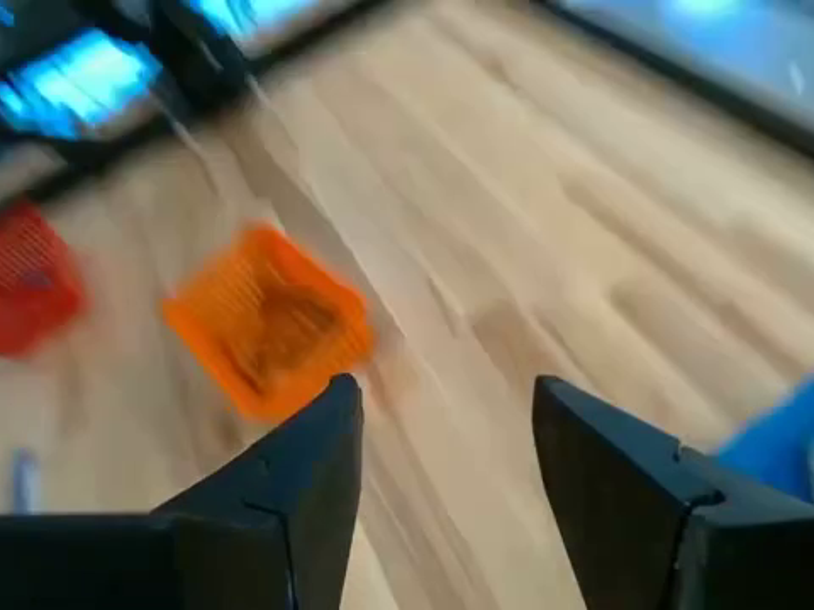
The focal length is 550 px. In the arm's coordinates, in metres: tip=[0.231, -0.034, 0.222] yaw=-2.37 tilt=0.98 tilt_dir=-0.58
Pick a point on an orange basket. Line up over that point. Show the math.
Orange basket: pixel (267, 319)
Spot straight below the gripper: (561, 572)
Error right in the picture ≈ -0.213 m
Error up in the picture ≈ 0.204 m
Picture right, in the arm's axes = (cos(yaw), sin(yaw)) = (cos(-2.37), sin(-2.37)) = (-0.717, -0.697)
Picture up, in the arm's axes = (-sin(yaw), cos(yaw)) = (0.697, -0.717)
Move = error right * picture right + error up * picture up = -0.213 * (-0.717, -0.697) + 0.204 * (0.697, -0.717) = (0.295, 0.002) m
Target = tip + move = (0.231, -0.034) + (0.295, 0.002) = (0.526, -0.032) m
Distance to move = sqrt(0.295^2 + 0.002^2) = 0.295 m
Lined up before moving (within 0.02 m)? 0.295 >= 0.02, so no
